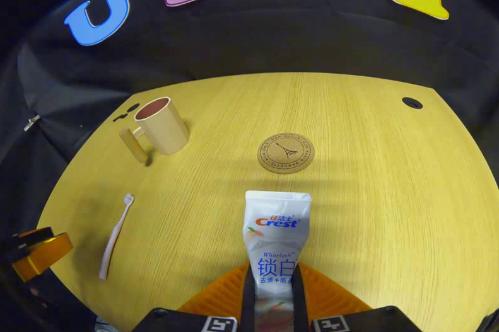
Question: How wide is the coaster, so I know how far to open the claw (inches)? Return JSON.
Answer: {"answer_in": 3.6}

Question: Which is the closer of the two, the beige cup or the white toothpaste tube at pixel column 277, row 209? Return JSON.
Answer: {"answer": "white toothpaste tube"}

